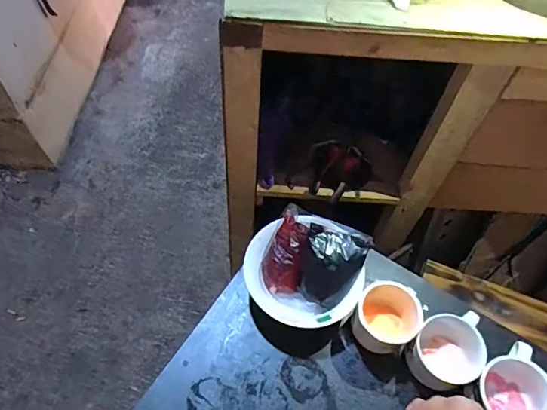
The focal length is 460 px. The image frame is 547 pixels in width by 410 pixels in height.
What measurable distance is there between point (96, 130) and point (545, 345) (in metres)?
1.547

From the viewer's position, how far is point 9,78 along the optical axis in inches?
53.23

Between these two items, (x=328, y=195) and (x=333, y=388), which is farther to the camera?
(x=328, y=195)

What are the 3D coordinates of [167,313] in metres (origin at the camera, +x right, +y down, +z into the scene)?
(-0.311, 0.320, 1.332)

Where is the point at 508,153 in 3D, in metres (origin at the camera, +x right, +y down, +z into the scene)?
(0.336, -0.074, 0.669)

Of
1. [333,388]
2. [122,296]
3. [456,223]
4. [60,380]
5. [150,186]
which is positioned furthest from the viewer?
[150,186]

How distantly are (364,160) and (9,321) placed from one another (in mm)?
1134

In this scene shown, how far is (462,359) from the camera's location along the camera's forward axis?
576 millimetres

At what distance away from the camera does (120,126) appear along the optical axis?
5.645 feet

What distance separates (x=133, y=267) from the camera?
1.394 m

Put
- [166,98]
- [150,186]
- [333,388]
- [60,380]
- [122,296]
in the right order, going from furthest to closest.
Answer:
1. [166,98]
2. [150,186]
3. [122,296]
4. [60,380]
5. [333,388]

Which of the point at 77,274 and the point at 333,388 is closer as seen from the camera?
the point at 333,388

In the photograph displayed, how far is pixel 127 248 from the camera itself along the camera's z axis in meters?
1.420

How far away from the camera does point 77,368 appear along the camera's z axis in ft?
4.053

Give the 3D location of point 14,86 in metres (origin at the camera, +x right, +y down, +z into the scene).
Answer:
(-0.795, -0.365, 1.374)

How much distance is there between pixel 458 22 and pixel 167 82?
1.510 meters

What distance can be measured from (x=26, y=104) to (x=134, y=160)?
0.388 m

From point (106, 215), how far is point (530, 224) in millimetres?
1209

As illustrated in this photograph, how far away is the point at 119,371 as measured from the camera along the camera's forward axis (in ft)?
4.062

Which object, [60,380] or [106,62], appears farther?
[106,62]

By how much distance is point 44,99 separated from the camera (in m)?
1.511

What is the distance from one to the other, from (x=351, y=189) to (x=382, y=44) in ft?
0.966

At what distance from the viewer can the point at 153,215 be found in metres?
1.500
